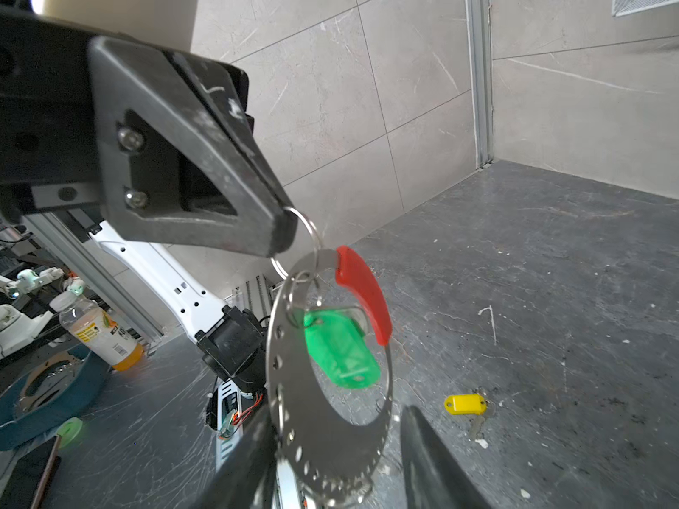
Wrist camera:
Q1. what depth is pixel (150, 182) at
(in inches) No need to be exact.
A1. Approx. 4 in

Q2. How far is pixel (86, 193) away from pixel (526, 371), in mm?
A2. Approx. 454 mm

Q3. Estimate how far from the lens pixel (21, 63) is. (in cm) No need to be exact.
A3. Approx. 8 cm

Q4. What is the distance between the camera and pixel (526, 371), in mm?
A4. Approx. 365 mm

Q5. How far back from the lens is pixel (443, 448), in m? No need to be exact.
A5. Approx. 0.07 m

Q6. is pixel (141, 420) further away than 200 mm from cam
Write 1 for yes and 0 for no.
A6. 1

